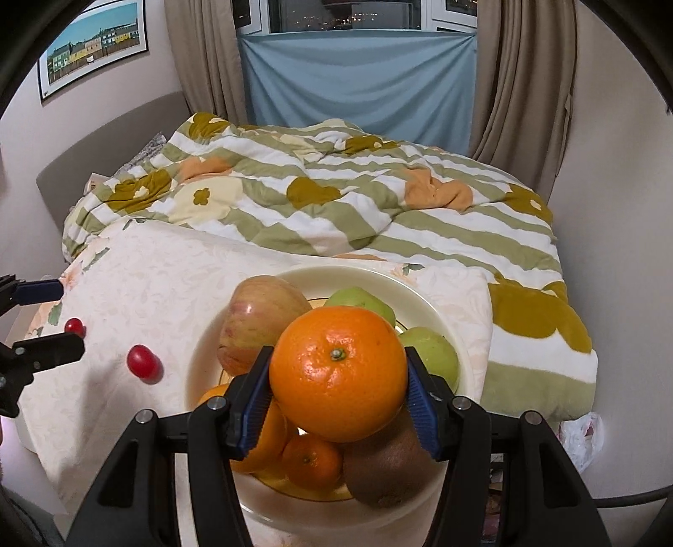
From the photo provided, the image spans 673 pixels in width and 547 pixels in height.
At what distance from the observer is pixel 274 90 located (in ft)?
3.89

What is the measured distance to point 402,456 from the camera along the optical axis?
0.336ft

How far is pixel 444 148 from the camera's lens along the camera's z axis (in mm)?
1147

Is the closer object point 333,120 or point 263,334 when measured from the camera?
point 263,334

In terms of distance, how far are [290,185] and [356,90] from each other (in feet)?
2.94

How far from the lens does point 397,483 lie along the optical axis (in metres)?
0.10

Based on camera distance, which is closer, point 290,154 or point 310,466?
point 310,466

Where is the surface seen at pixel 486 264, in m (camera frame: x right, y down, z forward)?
(0.313, -0.049, 0.479)

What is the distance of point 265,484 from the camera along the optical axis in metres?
0.13

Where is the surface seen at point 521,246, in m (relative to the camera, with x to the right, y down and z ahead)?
(0.461, -0.103, 0.521)

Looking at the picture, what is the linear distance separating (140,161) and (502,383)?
1.64 m

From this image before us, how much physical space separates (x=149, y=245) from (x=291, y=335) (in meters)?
0.35

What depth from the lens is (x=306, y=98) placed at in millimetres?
1183

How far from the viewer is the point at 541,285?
434 mm

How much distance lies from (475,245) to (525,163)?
808 millimetres

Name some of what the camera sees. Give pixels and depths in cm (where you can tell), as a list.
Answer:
- plastic bag (582,435)
- green-striped quilt (336,202): 55.6 cm
- kiwi (385,463): 10.3 cm
- cream bowl (433,311): 18.1 cm

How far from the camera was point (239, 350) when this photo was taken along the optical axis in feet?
0.44

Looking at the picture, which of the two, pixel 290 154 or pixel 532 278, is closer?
pixel 532 278
